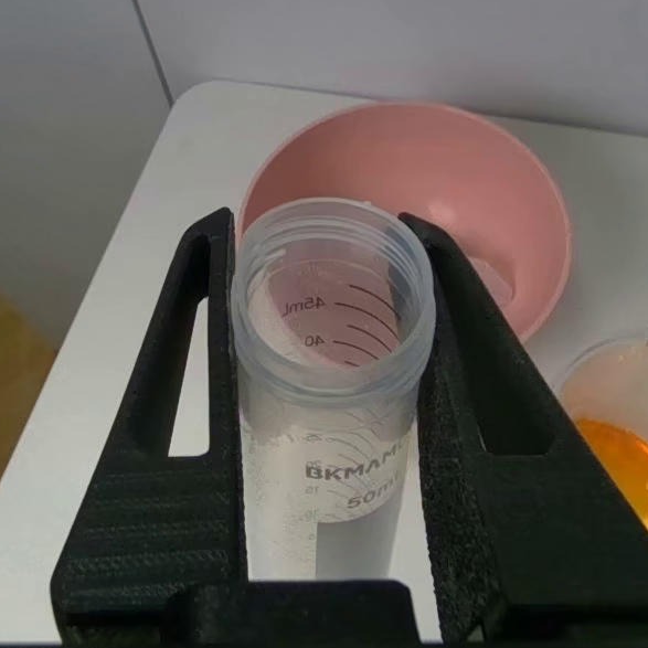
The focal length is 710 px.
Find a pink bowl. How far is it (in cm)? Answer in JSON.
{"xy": [414, 158], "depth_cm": 37.6}
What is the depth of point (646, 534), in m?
0.068
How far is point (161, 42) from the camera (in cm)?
47.3
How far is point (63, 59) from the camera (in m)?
0.515
